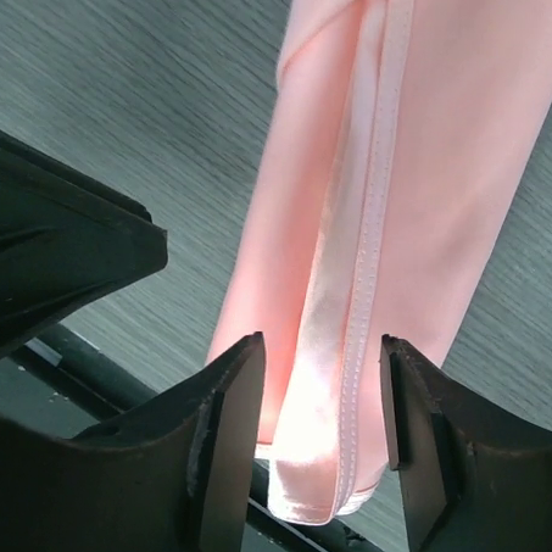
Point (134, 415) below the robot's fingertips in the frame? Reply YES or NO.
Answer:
YES
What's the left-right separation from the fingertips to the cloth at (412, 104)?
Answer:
right: 29 mm
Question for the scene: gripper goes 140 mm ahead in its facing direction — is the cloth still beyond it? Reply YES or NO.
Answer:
NO
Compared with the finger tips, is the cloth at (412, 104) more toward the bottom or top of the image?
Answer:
top
